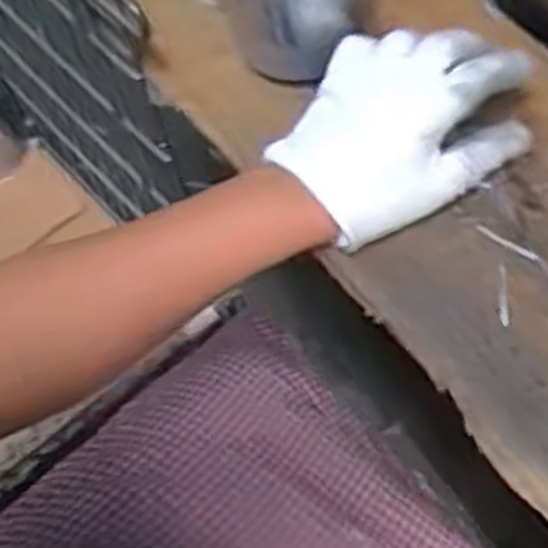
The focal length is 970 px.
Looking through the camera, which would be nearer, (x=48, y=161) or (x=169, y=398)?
(x=169, y=398)

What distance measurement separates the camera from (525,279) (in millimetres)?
528

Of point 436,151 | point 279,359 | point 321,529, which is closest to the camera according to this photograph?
point 436,151

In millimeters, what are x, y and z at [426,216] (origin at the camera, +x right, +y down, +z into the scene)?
(85, -32, 539)

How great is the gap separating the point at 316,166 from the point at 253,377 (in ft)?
0.824

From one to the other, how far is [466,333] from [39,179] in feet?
2.173

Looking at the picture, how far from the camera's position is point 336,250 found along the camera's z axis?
537mm

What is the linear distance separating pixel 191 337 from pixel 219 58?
0.321m

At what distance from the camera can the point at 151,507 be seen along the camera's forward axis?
0.630m

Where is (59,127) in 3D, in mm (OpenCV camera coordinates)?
(-213, -146, 972)

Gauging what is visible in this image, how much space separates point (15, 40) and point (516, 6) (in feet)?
1.476

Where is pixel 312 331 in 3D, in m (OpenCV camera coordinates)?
(0.046, 0.068, 1.153)

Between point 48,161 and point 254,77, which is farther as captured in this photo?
point 48,161

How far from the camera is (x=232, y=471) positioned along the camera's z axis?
0.670 metres

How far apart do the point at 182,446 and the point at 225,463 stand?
0.103 feet

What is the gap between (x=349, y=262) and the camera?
0.537 m

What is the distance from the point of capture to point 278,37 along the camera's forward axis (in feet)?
1.851

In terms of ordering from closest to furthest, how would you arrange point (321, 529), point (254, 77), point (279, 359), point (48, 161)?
1. point (254, 77)
2. point (321, 529)
3. point (279, 359)
4. point (48, 161)

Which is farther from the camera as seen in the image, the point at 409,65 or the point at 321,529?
the point at 321,529

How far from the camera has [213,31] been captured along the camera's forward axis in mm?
624

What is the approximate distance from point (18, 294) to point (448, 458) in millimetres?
792

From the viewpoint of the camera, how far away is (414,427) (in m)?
1.173

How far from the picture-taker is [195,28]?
0.628 metres
